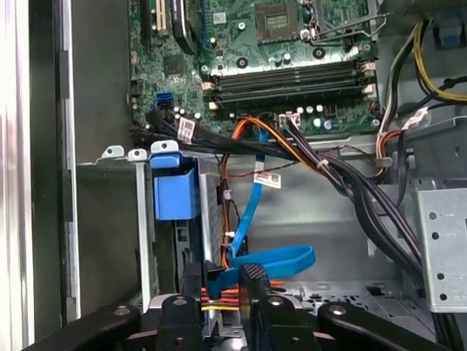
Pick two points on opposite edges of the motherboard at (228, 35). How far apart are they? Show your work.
Real span ≈ 24.6 cm
Edges: (130, 35), (374, 35)
Span in the image = 374 − 130 = 244 px
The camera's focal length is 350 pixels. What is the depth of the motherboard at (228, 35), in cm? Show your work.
Depth = focal length × real span / span in the image = 350 × 24.6 / 244 = 35.3 cm
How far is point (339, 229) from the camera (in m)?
0.336
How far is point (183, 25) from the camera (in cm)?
29.4
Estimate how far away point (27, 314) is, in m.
0.396
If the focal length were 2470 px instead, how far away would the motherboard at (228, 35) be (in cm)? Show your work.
Depth = focal length × real span / span in the image = 2470 × 24.6 / 244 = 249.0 cm
